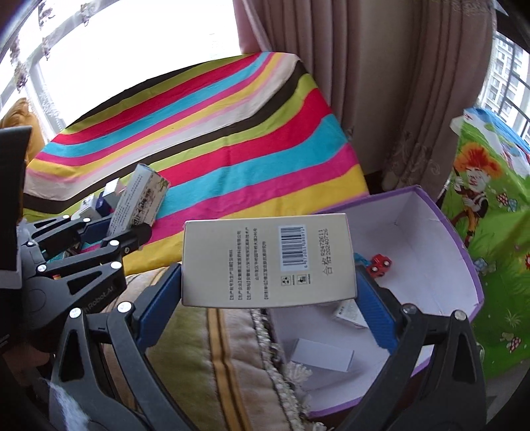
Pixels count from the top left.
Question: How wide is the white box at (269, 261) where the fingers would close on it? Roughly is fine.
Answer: about 0.05 metres

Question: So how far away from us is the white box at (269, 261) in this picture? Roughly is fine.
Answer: about 0.10 metres

